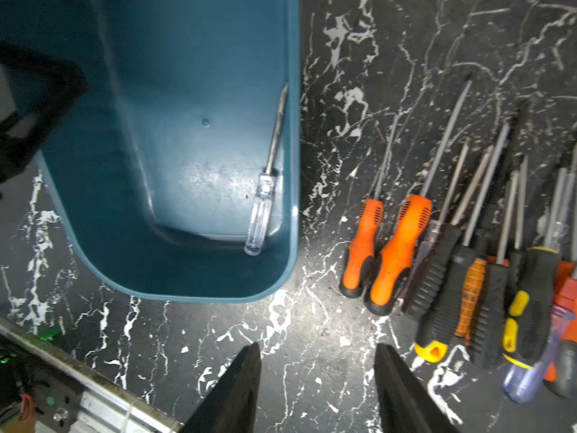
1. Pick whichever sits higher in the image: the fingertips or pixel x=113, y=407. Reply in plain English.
The fingertips are higher in the image.
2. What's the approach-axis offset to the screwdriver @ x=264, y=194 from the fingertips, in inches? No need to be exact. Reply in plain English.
To be level with the screwdriver @ x=264, y=194, the gripper must still advance 6 in.
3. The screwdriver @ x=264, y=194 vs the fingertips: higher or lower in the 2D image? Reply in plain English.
The screwdriver @ x=264, y=194 is higher in the 2D image.
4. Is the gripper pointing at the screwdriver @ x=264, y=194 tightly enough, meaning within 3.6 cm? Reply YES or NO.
NO
